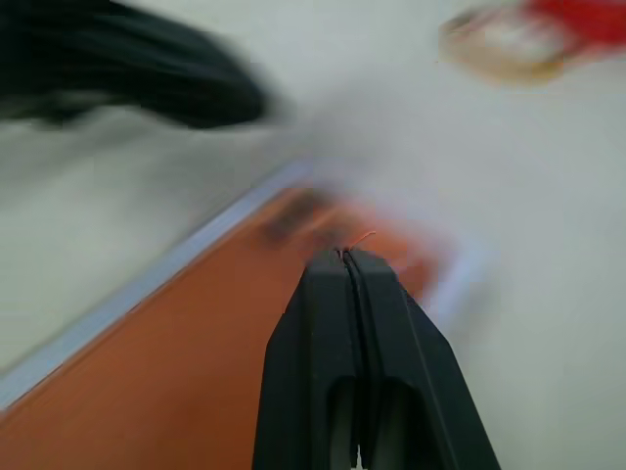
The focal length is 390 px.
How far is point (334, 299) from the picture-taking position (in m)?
0.070

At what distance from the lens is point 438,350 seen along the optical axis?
65 millimetres

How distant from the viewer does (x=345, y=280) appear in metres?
0.075

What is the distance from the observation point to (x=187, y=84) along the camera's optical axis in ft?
0.456

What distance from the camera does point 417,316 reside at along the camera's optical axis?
7.0 centimetres

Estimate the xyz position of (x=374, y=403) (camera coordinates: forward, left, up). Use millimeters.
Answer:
(60, -10, -26)

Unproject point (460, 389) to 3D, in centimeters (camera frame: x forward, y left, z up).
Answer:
(6.0, -2.4, -2.4)

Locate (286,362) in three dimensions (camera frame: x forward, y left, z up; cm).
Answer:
(6.3, 0.4, -2.1)

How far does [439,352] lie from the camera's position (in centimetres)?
6.4

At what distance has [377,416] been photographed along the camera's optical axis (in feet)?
0.199

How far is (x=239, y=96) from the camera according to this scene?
149 mm

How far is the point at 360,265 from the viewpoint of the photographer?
3.09 inches
